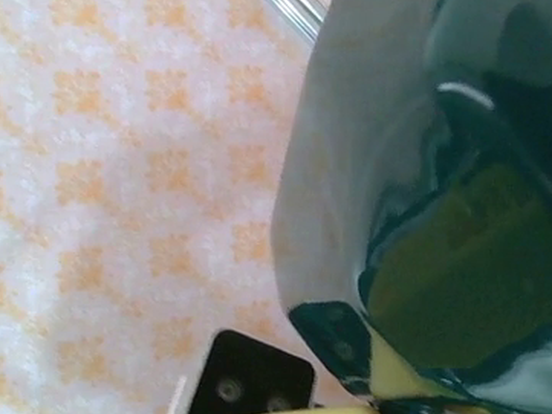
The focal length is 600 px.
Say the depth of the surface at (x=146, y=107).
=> around 70.6 centimeters
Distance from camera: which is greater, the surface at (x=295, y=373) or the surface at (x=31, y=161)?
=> the surface at (x=31, y=161)
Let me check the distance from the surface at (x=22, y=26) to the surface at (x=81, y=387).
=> around 37.8 centimeters
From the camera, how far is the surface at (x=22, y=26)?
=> around 67.3 centimeters
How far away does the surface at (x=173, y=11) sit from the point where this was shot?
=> around 72.6 centimeters
